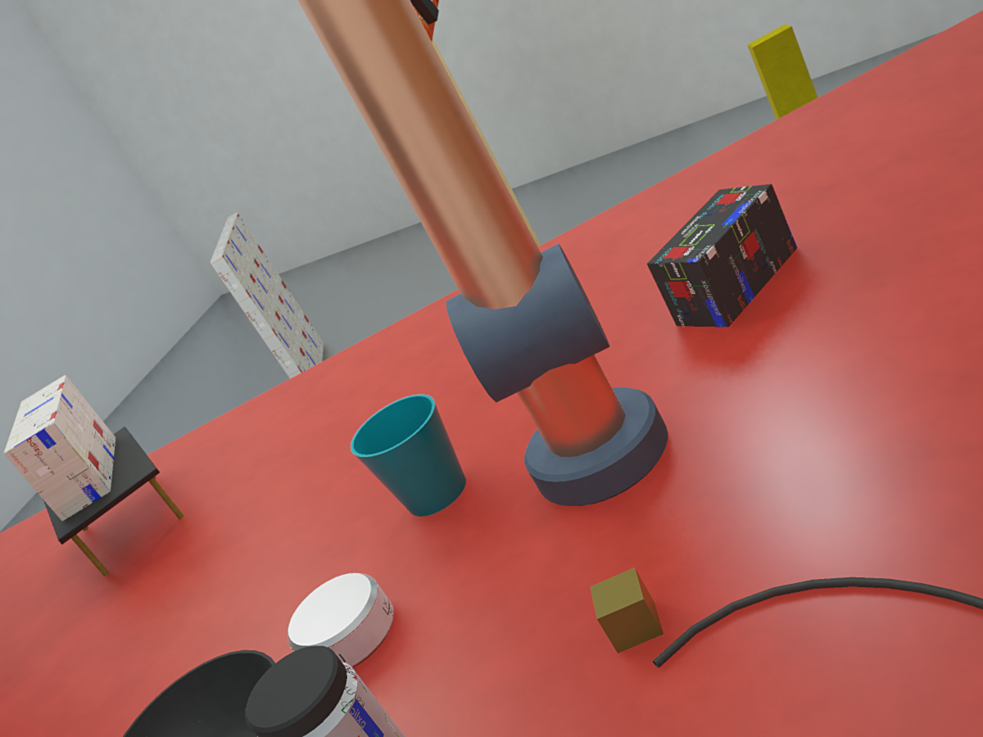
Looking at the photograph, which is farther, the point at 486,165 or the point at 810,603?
the point at 486,165

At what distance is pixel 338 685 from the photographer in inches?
24.44

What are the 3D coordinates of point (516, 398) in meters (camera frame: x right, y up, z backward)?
(0.026, -0.031, -1.071)

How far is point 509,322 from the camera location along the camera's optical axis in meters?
0.798

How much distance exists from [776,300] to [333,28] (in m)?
0.487

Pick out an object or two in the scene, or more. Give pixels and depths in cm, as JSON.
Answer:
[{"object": "box", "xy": [723, 256], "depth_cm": 97.5}, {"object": "cube", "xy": [626, 610], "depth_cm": 68.8}]

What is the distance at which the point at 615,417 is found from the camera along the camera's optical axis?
859mm

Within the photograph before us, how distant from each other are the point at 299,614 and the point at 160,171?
14.189 ft

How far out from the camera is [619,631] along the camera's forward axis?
696 millimetres

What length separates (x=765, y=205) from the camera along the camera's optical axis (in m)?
1.011

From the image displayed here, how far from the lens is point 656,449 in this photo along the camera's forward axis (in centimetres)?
85.5

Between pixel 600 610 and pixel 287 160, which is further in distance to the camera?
pixel 287 160

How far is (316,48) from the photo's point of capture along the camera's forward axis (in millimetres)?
4215

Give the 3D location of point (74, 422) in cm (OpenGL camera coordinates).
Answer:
(-48.2, -6.3, -120.9)

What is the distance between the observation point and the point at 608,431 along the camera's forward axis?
85.5 cm

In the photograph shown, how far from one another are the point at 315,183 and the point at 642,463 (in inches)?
155.89

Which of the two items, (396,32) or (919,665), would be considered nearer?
(919,665)

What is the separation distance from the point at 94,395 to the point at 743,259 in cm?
388.6
